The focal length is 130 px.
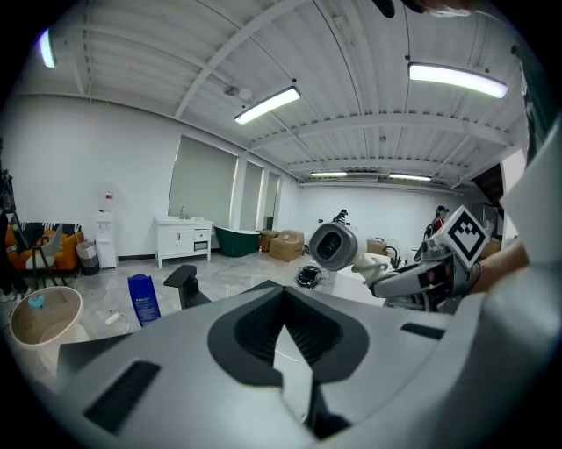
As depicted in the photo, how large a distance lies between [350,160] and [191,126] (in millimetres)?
3945

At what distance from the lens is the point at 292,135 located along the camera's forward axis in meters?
2.272

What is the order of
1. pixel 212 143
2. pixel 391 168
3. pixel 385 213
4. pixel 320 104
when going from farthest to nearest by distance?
pixel 385 213 → pixel 391 168 → pixel 212 143 → pixel 320 104

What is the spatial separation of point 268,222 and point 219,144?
292.4cm

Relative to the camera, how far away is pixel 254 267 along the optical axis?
2517 millimetres

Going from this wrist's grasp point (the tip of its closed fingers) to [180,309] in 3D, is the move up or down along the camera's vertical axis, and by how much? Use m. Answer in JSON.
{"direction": "down", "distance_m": 0.842}

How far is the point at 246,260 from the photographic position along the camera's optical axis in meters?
2.783

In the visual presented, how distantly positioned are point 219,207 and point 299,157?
2.697 meters

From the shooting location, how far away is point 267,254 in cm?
339.0

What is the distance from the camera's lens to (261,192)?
13.582 feet

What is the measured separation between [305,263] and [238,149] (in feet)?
11.138

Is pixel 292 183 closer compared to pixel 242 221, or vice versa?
pixel 242 221

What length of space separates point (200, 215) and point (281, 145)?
8.562 feet

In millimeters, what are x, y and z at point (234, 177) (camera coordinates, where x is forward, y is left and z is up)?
(3304, 1250, 1256)

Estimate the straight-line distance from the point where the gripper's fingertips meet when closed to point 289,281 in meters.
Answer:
2.224

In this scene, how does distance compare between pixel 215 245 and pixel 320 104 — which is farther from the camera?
pixel 215 245

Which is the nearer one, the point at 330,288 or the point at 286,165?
the point at 330,288

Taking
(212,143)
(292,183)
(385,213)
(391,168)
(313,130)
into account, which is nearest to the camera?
(313,130)

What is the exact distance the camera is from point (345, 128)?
1794 mm

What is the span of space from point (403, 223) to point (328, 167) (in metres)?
3.095

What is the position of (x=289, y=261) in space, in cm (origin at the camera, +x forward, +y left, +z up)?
(307.2, -17.3, -88.2)

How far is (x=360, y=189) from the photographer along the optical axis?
168.12 inches

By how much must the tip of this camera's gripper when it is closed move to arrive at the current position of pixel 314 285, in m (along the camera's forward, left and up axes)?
(1.852, -0.511, -0.913)

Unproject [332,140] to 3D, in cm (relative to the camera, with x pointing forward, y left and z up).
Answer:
(254.5, -111.3, 186.4)

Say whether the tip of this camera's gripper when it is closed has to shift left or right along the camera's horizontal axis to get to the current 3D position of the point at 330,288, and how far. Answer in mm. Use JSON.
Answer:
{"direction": "right", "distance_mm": 772}

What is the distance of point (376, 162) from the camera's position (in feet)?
9.233

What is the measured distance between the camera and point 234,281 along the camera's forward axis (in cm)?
189.4
